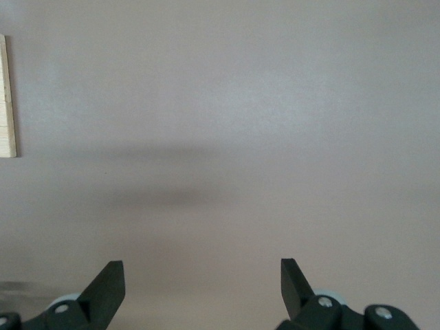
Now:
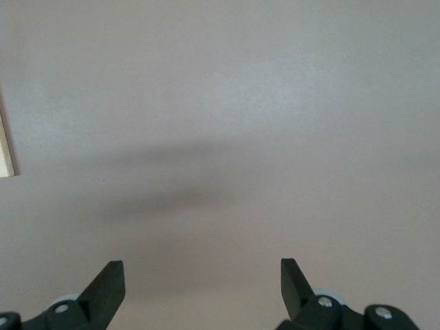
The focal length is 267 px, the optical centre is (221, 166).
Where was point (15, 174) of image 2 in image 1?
[17, 155]
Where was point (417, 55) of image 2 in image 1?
[424, 89]
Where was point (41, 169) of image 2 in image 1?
[44, 154]
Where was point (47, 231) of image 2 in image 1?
[42, 216]
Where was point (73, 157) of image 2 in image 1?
[78, 145]
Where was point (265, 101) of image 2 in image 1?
[275, 114]
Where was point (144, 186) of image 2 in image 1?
[145, 183]
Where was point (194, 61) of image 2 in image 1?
[211, 67]
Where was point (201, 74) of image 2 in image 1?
[216, 81]
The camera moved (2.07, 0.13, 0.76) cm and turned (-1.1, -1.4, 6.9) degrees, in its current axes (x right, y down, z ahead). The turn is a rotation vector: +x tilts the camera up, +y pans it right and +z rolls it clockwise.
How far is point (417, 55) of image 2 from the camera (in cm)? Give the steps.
Match in image 1: (424, 89)
Lens distortion: small
With the camera's turn undone = (424, 89) rotated by (1.1, 1.4, -6.9) degrees = (424, 57)
Parallax in x = 424 − 417 = 7 px, too small to triangulate
Depth ≈ 50.1 cm
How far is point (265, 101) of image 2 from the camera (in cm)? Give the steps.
Match in image 1: (275, 114)
Lens distortion: small
With the camera's turn undone = (275, 114) rotated by (1.1, 1.4, -6.9) degrees = (275, 102)
Parallax in x = 275 − 265 = 10 px
Pixels from centre = 275 − 221 = 54 px
Depth = (focal length × move right − pixels from centre × move ahead) / parallax = (267 × 2.07 − 54 × 0.76) / 10 = (552.69 − 41.04) / 10 = 511.65 / 10 = 51.2 cm
